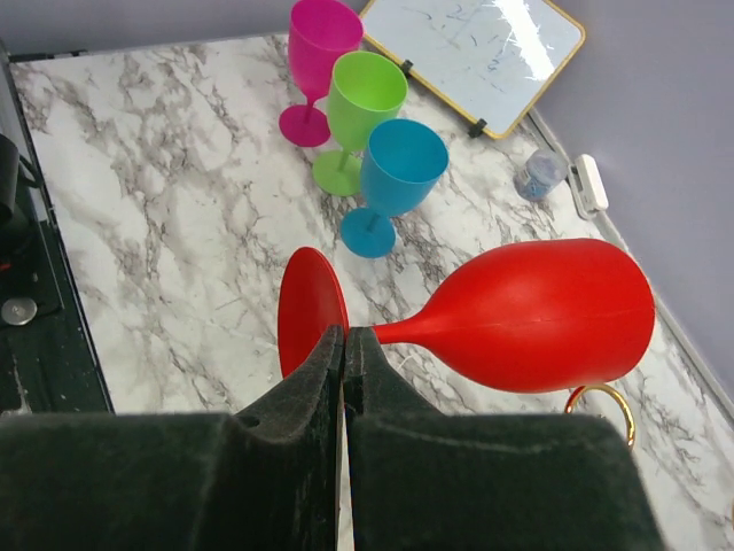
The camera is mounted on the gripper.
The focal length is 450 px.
Using depth, how far is the surface at (388,130) from the surface at (173,172)? Report lengths in millimeters. 276
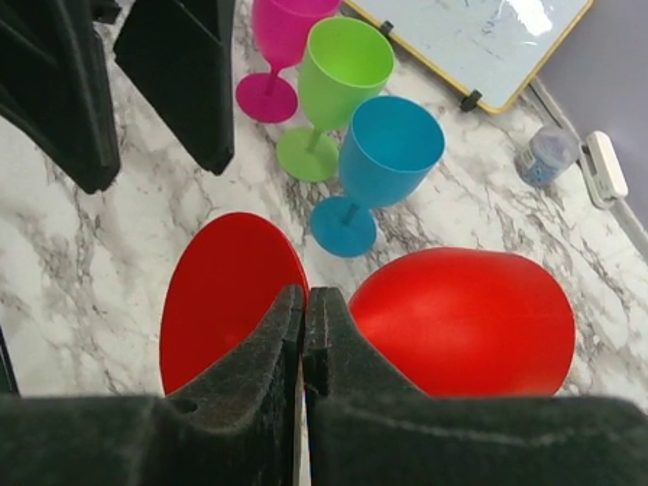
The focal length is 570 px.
Using depth, how far is the surface at (560,258) from the surface at (625,125)? Report lengths in millimeters. 213
